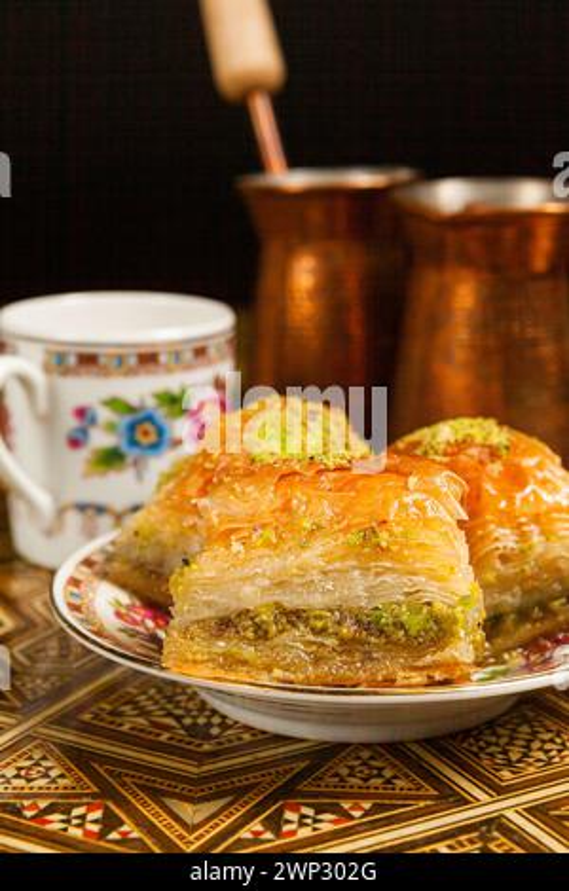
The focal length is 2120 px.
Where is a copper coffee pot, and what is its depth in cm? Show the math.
Location: (327, 275)
Edges: (323, 385), (330, 171)
Span in pixels = sqrt((330 - 323)^2 + (385 - 171)^2) = 214 px
Real span: about 6.5 cm
Depth = focal length * real span / span in pixels = 2120 * 6.5 / 214 = 64.4 cm
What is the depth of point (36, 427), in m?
0.590
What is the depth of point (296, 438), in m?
0.518
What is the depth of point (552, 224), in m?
0.577
